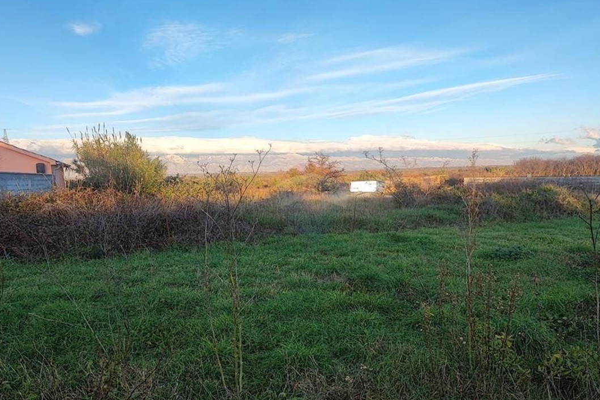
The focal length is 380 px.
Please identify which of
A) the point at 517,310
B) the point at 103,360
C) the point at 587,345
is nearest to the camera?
the point at 103,360

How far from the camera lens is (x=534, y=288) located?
4.29 m

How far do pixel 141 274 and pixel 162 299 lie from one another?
128cm

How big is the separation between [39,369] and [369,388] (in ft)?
7.69

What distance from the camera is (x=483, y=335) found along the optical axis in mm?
2472

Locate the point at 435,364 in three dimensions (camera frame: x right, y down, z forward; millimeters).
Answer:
(901, 1089, 2448)

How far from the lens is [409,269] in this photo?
519cm

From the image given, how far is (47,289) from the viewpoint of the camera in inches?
174

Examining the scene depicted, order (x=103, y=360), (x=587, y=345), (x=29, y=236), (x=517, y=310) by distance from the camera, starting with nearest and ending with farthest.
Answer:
(x=103, y=360), (x=587, y=345), (x=517, y=310), (x=29, y=236)

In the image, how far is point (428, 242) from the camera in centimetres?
713

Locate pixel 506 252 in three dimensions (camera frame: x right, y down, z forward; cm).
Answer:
(340, 86, 607)

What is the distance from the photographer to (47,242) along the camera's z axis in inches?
257

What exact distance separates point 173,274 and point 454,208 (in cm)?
982

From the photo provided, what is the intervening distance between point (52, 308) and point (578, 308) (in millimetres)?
5134

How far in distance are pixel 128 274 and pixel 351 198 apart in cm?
999

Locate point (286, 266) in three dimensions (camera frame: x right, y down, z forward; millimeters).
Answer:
(-196, 988, 5549)

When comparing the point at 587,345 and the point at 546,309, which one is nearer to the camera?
the point at 587,345

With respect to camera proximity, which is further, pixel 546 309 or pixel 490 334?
pixel 546 309

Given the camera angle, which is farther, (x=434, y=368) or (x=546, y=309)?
(x=546, y=309)

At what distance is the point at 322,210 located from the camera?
10.8 meters

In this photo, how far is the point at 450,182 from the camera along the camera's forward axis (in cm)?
1605

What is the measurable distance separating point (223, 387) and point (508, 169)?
2500 cm

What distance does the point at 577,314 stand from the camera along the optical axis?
3.46m
